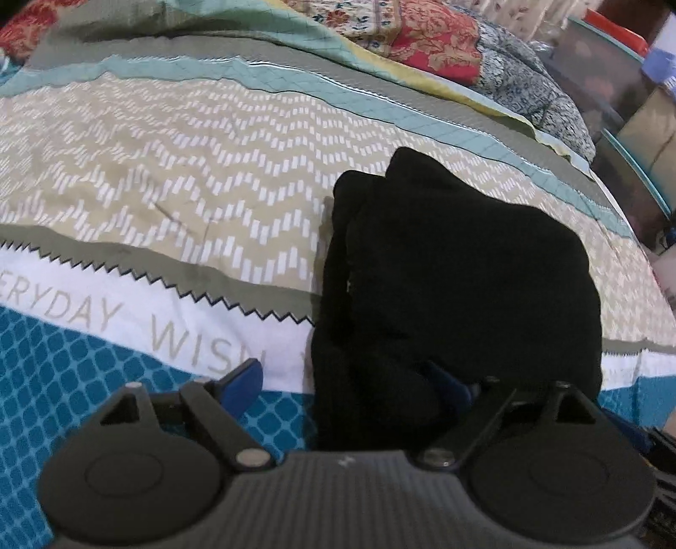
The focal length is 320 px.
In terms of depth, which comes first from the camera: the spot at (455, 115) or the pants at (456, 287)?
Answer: pants at (456, 287)
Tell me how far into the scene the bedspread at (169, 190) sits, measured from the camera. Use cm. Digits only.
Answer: 17.1
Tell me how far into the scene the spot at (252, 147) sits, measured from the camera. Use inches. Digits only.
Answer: 9.3
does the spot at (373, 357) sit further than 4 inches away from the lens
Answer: Yes.
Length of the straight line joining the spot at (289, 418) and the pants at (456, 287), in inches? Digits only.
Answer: 4.0
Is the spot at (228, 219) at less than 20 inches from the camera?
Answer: Yes.
